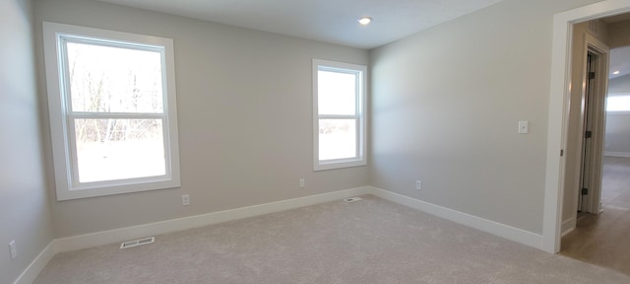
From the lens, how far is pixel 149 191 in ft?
9.62

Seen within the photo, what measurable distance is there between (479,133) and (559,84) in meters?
0.82

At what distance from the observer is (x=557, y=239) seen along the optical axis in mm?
2451

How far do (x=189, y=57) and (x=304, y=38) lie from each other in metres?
1.56

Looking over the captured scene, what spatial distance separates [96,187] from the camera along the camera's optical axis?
106 inches

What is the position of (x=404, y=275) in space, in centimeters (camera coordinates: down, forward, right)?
(105, 212, 70)

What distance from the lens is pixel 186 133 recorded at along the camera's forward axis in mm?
3064

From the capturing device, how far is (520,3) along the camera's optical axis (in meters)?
2.57

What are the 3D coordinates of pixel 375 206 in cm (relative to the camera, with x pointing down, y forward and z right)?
(93, 386, 87)

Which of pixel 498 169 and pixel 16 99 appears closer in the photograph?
pixel 16 99

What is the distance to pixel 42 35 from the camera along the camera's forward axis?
2.41 m

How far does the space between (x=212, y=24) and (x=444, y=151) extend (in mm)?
3209

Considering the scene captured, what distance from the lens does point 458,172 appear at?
323 centimetres

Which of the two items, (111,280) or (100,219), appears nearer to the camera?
(111,280)

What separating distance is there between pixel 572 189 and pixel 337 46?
340cm

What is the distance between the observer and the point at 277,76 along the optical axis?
3.63 metres

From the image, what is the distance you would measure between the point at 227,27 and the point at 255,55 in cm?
45

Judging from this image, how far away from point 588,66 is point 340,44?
124 inches

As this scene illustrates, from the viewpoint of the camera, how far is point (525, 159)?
8.59 feet

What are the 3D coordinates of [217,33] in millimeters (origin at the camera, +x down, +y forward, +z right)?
(-1290, 3186, -1162)

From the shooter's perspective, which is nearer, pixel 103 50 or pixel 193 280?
pixel 193 280
